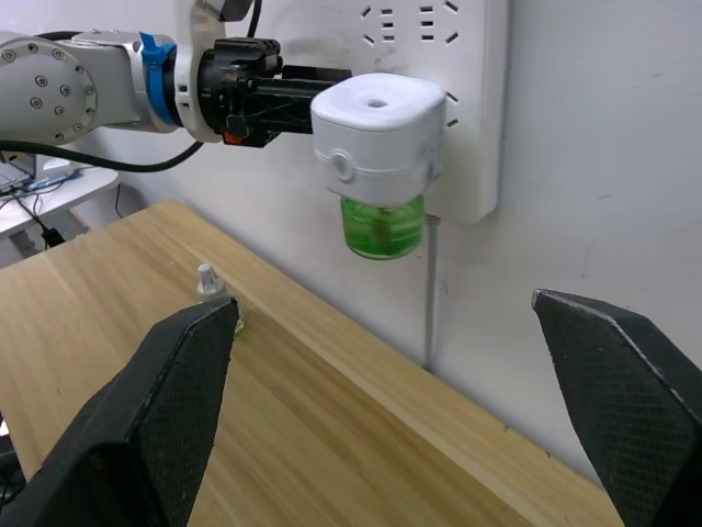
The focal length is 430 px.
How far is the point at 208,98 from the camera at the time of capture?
0.752 feet

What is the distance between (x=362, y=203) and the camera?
0.611 ft

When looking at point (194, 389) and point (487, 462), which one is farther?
point (487, 462)

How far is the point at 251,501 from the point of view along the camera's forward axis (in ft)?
1.026

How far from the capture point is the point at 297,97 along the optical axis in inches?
8.17

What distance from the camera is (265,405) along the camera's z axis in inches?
14.83

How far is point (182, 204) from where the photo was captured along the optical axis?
0.682 metres

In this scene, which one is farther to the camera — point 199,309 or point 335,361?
point 335,361

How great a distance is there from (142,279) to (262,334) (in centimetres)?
20.4

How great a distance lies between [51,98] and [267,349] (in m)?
0.281

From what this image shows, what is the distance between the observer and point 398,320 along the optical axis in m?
0.420

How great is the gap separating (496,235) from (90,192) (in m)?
0.863

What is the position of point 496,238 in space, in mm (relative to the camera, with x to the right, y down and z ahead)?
(92, -16, 276)

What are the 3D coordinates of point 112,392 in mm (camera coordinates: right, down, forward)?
(-37, 19, 63)

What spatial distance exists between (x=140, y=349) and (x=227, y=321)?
0.078ft

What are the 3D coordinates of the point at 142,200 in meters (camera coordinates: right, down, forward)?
(-0.433, -0.128, 0.857)

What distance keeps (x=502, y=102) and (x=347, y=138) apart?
0.103m

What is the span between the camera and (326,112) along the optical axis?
0.170 metres

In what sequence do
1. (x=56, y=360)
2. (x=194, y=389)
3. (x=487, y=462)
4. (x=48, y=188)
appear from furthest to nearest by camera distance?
(x=48, y=188)
(x=56, y=360)
(x=487, y=462)
(x=194, y=389)

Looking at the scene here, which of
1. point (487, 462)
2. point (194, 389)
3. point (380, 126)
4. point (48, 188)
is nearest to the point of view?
point (194, 389)

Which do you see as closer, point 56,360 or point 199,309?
point 199,309

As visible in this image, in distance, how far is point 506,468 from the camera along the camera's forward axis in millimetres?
318

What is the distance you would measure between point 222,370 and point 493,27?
0.592ft
